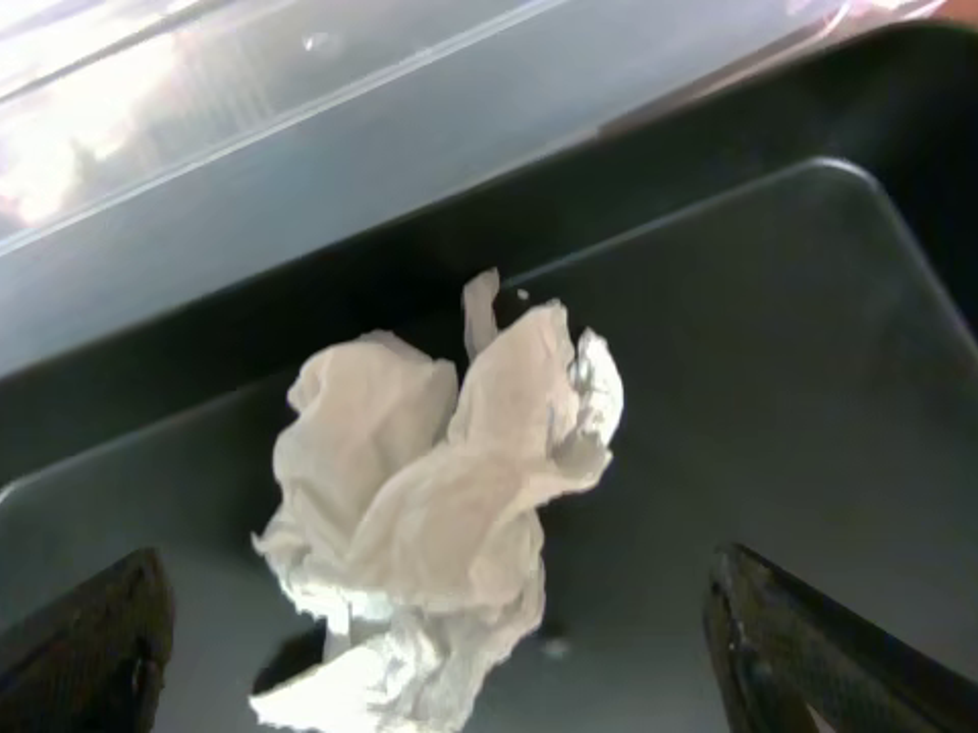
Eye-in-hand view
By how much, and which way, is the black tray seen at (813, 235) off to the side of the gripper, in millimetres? Right 99 millimetres
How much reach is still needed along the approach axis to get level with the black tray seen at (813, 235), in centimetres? Approximately 9.5 centimetres
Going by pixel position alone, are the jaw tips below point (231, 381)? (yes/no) Yes
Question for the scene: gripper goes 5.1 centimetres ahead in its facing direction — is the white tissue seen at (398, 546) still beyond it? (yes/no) No
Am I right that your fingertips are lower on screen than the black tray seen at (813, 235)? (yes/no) Yes
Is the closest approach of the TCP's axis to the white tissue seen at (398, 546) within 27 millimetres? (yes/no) Yes
